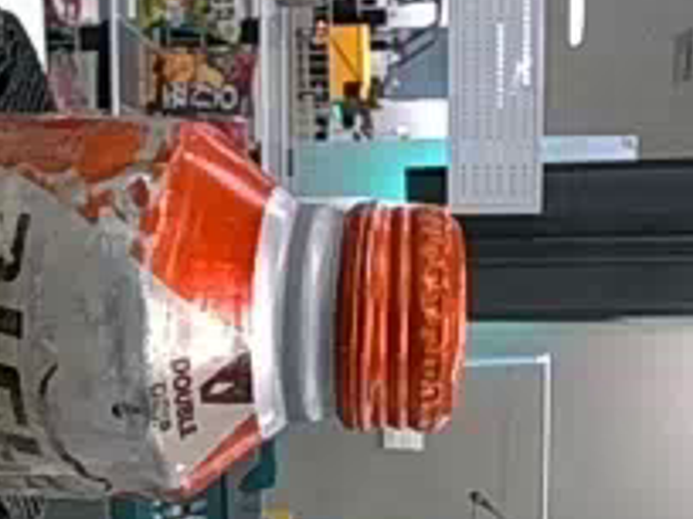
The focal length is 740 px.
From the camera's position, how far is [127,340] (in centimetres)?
11.3

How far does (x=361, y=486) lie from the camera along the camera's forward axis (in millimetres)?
2361

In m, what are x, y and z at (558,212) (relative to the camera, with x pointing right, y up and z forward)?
(0.447, 0.099, 1.571)

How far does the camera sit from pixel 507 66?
1.549m

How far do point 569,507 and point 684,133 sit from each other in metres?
2.633

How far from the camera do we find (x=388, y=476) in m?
2.353

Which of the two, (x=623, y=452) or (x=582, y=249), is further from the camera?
(x=623, y=452)

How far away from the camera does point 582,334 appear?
2.277 m

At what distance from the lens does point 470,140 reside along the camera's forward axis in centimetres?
156.3

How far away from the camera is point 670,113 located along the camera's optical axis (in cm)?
435.5

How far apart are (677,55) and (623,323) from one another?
266.2 centimetres

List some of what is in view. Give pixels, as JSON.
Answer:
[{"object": "orange bottle", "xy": [103, 306]}]

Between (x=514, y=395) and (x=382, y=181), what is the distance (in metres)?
0.803

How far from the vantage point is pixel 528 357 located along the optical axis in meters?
2.162

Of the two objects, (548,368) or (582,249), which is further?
(548,368)

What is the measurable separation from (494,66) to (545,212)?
32.2cm

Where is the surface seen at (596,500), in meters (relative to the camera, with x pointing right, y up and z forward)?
(0.794, -0.770, 2.320)

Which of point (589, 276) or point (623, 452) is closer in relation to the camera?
point (589, 276)
